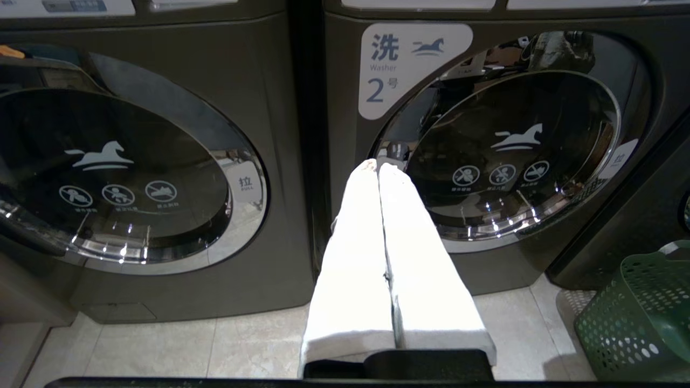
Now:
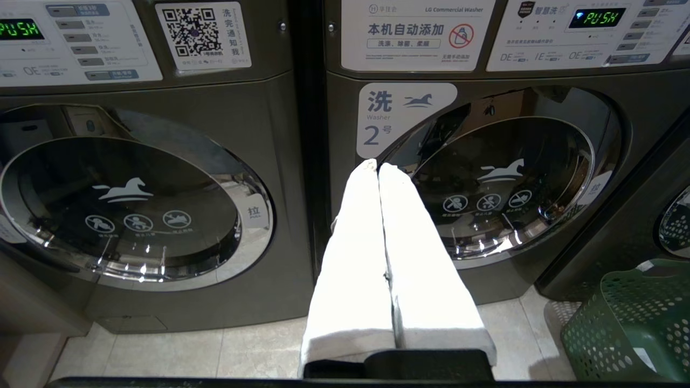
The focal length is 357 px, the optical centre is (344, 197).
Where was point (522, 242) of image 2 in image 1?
[538, 221]
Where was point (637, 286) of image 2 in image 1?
[658, 271]
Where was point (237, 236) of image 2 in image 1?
[228, 212]
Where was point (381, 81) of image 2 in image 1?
[387, 21]
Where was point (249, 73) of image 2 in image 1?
[236, 9]
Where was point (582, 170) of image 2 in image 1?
[605, 138]
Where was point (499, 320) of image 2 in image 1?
[509, 310]
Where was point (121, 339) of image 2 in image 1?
[107, 329]
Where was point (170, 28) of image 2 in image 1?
out of view
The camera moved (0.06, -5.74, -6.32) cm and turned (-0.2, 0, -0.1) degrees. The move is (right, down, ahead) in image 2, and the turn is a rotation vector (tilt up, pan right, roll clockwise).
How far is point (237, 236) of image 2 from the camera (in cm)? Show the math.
Same point in image 1: (228, 212)
Lens distortion: small
With the camera's turn undone = (228, 212) rotated by (0.2, 0, 0.1) degrees = (228, 211)
Parallax in y = 211 - 236 = -25 px
Pixels from centre = 211 - 197 = 14 px
Depth = (focal length * move down - pixels from centre * move ahead) / parallax = (357 * (-5.74) - 14 * (-6.32)) / (-25) = (-2049.18 - (-88.48)) / (-25) = -1960.7 / (-25) = 78.4 cm
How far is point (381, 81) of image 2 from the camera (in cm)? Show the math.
Same point in image 1: (387, 21)
Lens distortion: small
With the camera's turn undone = (387, 21) rotated by (0.2, 0, 0.1) degrees = (387, 20)
Parallax in y = 20 - 81 = -61 px
Pixels from centre = 20 - 197 = -177 px
Depth = (focal length * move down - pixels from centre * move ahead) / parallax = (357 * (-5.74) - (-177) * (-6.32)) / (-61) = (-2049.18 - 1118.64) / (-61) = -3167.82 / (-61) = 51.9 cm
